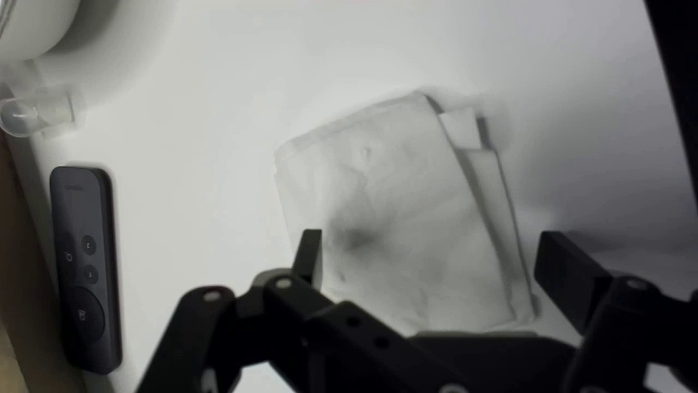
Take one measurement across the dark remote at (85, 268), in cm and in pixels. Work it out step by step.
Actual size ≈ 14.3 cm
Edges: (79, 167), (93, 372)
Apparent size = sqrt((93 - 79)^2 + (372 - 167)^2) = 205 px
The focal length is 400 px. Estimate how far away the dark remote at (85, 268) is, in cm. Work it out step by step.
Distance = focal length * actual size / apparent size = 400 * 14.3 / 205 = 27.9 cm
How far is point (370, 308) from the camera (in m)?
0.176
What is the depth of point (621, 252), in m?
0.166
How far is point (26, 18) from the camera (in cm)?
20.3
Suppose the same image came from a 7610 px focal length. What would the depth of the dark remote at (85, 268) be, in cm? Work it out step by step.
Distance = focal length * actual size / apparent size = 7610 * 14.3 / 205 = 530.8 cm
